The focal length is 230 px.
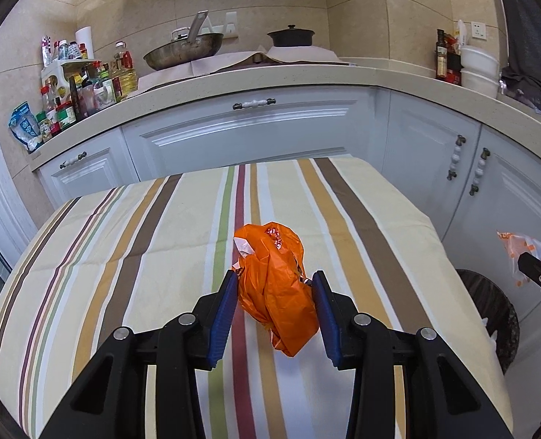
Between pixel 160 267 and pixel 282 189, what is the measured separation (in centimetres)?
20.3

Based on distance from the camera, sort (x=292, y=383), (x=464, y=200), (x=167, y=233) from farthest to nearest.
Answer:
(x=464, y=200), (x=167, y=233), (x=292, y=383)

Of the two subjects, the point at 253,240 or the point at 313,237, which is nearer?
the point at 253,240

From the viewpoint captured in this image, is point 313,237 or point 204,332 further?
point 313,237

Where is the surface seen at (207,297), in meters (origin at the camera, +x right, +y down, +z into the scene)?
(-0.029, 0.035, 0.096)

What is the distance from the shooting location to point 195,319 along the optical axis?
0.077 m

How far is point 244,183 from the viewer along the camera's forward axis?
36.3 cm

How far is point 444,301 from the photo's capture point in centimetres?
15.8

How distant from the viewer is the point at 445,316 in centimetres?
14.6

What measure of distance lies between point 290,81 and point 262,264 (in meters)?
0.583

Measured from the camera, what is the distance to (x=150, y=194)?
375 mm

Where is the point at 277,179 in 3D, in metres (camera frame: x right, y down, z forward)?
(0.012, -0.066, 0.362)

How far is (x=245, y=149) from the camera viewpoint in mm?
644

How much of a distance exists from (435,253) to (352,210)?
0.121m

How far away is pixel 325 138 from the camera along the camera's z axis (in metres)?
0.685

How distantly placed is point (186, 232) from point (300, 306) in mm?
213

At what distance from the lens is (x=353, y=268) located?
0.208m

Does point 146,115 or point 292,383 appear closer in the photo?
point 292,383

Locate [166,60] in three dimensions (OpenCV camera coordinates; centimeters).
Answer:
(-36.4, -55.1, 58.1)

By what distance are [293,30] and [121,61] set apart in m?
0.697

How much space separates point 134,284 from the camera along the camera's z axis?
21.5 centimetres

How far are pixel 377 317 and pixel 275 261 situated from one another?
0.380 feet

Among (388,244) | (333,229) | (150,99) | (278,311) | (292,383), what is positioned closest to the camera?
(278,311)
